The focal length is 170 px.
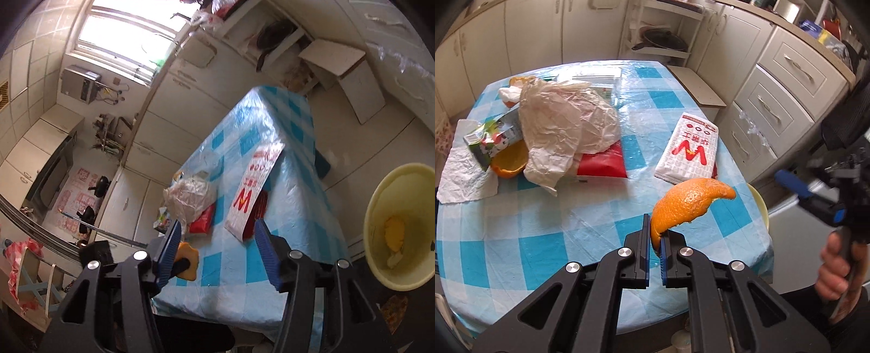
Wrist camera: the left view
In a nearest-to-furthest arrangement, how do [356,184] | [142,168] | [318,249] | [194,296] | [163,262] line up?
1. [163,262]
2. [318,249]
3. [194,296]
4. [356,184]
5. [142,168]

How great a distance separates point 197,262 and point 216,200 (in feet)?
0.450

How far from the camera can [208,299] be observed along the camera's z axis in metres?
0.218

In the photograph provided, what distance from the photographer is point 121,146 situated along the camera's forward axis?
1.841 metres

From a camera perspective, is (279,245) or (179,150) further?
(179,150)

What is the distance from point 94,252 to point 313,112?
98.6 cm

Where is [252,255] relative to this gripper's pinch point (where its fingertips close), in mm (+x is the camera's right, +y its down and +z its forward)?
(42, 57, 67)

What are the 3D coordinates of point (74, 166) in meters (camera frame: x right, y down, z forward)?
(-1.904, -0.208, 1.614)

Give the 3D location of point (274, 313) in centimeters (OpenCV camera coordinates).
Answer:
(5.7, 13.2, 12.2)

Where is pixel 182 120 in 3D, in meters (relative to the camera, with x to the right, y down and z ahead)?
(-0.276, -0.483, 1.230)

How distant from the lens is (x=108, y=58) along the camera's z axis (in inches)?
45.92

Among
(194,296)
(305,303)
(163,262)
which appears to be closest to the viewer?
(305,303)

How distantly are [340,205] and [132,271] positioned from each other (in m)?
0.626

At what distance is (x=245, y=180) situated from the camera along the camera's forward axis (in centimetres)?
26.6

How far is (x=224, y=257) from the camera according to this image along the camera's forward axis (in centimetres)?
24.1

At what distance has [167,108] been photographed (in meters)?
1.141

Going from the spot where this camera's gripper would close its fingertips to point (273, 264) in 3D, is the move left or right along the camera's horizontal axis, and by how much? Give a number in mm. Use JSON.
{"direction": "right", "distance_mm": 28}

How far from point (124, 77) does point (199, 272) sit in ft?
6.329

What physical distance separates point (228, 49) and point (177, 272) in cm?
113.1

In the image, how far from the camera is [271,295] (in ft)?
0.458

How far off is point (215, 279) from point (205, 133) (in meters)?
1.230

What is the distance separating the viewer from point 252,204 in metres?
0.223

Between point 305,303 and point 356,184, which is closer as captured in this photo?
point 305,303

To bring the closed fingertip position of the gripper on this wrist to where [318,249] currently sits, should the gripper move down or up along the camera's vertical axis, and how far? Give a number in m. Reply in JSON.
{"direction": "down", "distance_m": 0.032}

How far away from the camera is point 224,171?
36.4cm

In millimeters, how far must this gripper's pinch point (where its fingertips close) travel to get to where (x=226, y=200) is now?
184

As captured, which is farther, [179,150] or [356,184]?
[179,150]
